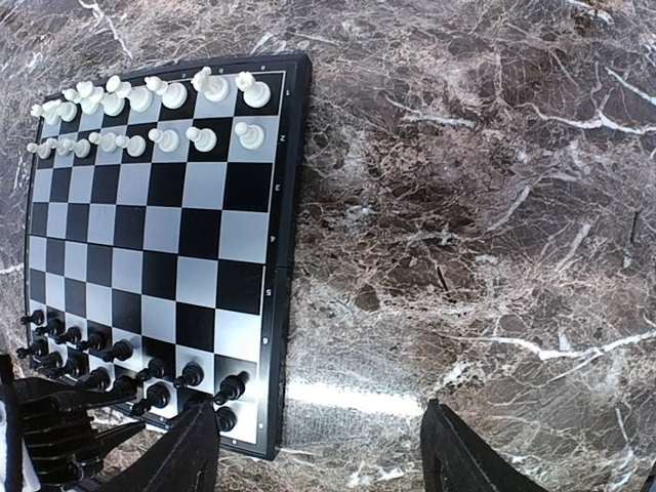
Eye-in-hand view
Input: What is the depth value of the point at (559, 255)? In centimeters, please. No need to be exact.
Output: Approx. 20 cm.
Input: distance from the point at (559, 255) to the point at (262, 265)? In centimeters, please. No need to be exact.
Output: Approx. 20 cm.
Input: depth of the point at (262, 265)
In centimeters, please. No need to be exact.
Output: Approx. 22 cm.
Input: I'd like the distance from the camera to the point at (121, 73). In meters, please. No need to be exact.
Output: Approx. 0.26 m.
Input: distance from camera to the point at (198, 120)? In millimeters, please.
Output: Approx. 224 mm.
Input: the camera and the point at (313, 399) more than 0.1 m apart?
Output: Yes.
